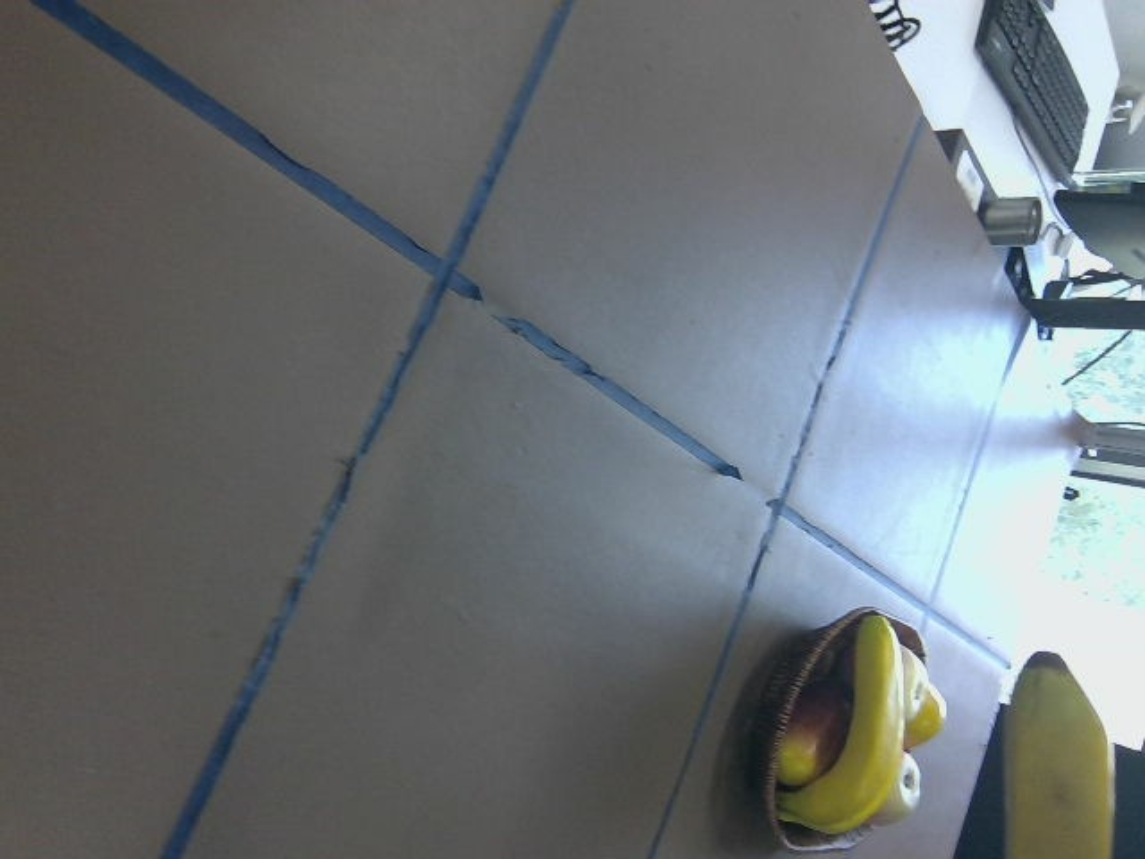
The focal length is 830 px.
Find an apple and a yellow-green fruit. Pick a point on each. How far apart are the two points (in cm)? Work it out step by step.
Apple: pixel (813, 741), depth ≈ 70.3 cm
Yellow-green fruit: pixel (1056, 743), depth ≈ 26.8 cm
Gap across the image ≈ 16.7 cm
Depth gap = 70.3 - 26.8 = 43.5 cm
Straight-line distance = √(gap across the image² + depth gap²) = √(16.7² + 43.5²) = 46.6 cm
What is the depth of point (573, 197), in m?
0.487
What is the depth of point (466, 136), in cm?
42.8
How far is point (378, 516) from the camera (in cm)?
42.5
